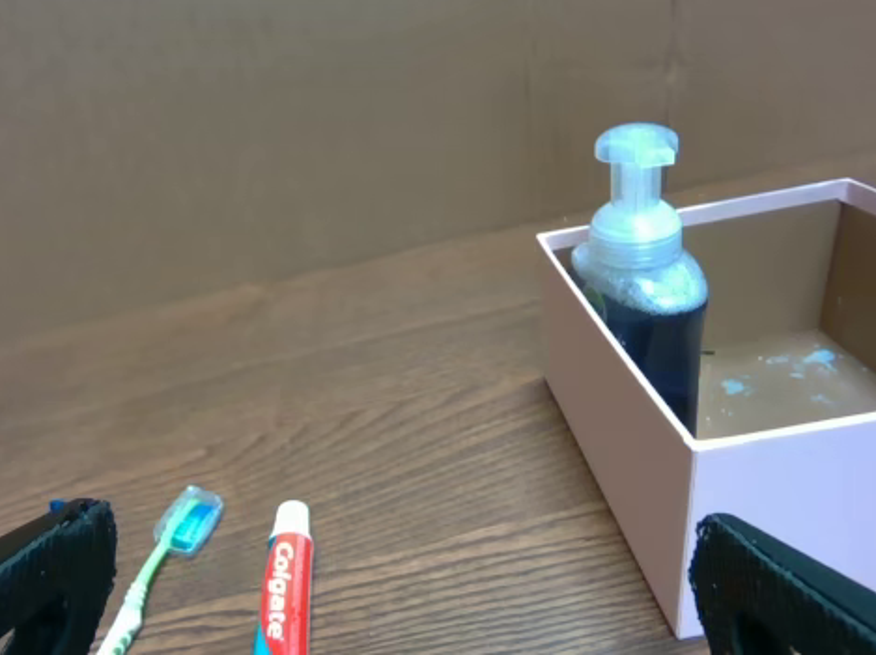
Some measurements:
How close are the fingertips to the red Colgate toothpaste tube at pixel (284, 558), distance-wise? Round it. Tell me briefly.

My estimate: 21 centimetres.

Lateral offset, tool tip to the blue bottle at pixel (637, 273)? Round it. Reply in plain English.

11 centimetres to the right to line up with the blue bottle at pixel (637, 273).

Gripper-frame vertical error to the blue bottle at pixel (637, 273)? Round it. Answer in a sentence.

The up/down move of the end effector in its own frame that lines it up with the blue bottle at pixel (637, 273) is 3 centimetres down.

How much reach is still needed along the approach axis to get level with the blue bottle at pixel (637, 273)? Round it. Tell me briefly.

Around 19 centimetres forward.

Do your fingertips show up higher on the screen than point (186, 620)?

Yes.

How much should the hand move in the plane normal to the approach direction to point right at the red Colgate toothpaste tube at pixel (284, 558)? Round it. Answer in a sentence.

To line the gripper up with the red Colgate toothpaste tube at pixel (284, 558) in its own frame, it should move 6 centimetres to the left and 15 centimetres down.

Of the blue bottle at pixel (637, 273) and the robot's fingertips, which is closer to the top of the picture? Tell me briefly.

The blue bottle at pixel (637, 273) is nearer the top of the picture than the robot's fingertips.

